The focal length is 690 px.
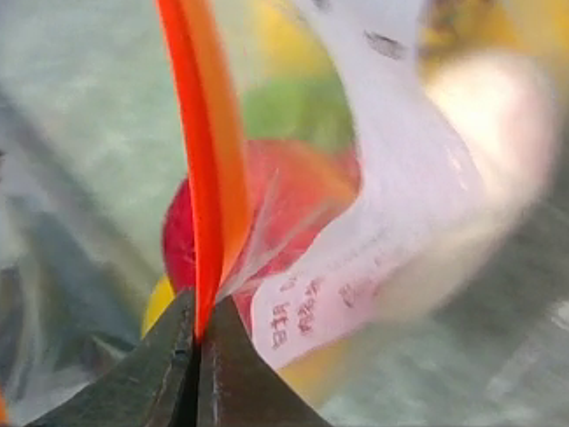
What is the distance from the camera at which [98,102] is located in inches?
20.23

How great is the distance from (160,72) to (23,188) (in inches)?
7.40

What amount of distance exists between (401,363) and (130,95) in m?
0.269

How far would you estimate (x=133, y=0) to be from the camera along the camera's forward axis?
1.595 ft

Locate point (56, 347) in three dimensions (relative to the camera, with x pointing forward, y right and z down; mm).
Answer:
(472, -161, 95)

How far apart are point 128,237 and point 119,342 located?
7.8 cm

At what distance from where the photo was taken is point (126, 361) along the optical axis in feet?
0.327

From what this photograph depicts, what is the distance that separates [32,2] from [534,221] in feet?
1.443

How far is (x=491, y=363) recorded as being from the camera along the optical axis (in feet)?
1.130

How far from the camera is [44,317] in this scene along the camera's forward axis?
0.479m

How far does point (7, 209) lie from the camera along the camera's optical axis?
1.945 feet

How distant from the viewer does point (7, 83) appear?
58.9cm

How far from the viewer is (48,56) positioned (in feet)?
1.805

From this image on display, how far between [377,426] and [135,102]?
0.903 ft

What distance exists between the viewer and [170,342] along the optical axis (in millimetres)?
109

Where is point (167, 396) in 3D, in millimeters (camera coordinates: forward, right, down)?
(87, -15, 23)

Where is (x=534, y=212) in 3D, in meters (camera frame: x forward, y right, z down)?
(0.329, 0.116, 0.000)
